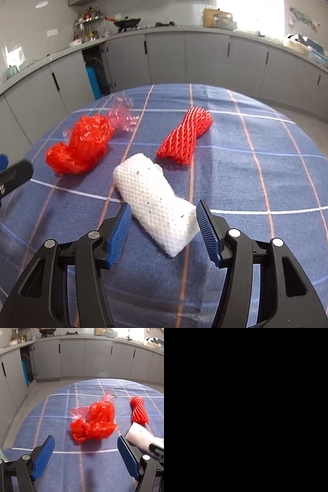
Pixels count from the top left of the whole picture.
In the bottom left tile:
Find the distance between the spot at (52, 456) and the camera. Report lengths in centimetres. Digits only.
16.8
Tell which is farther away: the spot at (49, 409) or the spot at (158, 464).
spot at (49, 409)
How far off is the white sleeve at pixel (140, 436) from the spot at (156, 412) in centimetres? Digits only.
15.9
please estimate depth for the spot at (101, 329)
Report lengths in centimetres. Digits only.
148.4
The spot at (27, 460) or the white sleeve at pixel (140, 436): which one is farther away from the camera?
white sleeve at pixel (140, 436)
How far off is the spot at (47, 479) from whoever took this picture in centimetres? Digits only.
13.4
Looking at this photo, what's the depth of the spot at (156, 412) in centimetres? Digits only.
27.1
